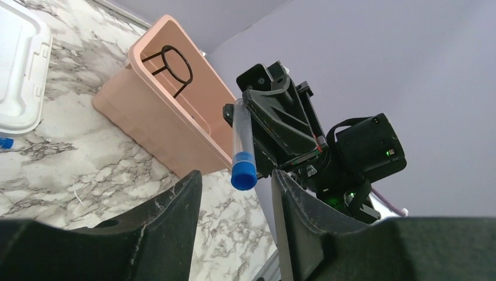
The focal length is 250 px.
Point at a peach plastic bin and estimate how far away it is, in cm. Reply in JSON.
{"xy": [152, 117], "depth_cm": 42.8}
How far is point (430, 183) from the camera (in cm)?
68.4
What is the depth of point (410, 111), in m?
0.700
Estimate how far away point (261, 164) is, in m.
0.228
